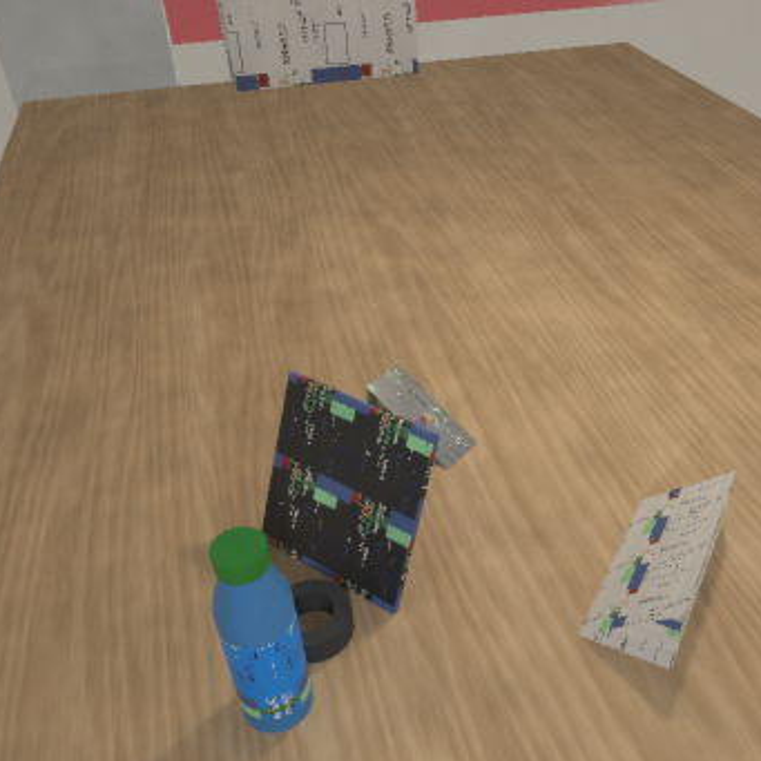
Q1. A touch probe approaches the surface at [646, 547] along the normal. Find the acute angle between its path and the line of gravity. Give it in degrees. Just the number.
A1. 41

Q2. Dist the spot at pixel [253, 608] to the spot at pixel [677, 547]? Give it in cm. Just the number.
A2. 28.6

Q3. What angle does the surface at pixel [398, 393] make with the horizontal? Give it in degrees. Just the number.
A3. 31

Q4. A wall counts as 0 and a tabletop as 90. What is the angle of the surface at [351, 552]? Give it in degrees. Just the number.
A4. 25

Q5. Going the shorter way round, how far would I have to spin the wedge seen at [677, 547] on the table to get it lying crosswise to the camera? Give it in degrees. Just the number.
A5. 59

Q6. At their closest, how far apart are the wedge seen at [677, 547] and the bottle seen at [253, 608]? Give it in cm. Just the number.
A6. 17.6

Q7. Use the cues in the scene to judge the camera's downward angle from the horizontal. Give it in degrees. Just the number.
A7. 35

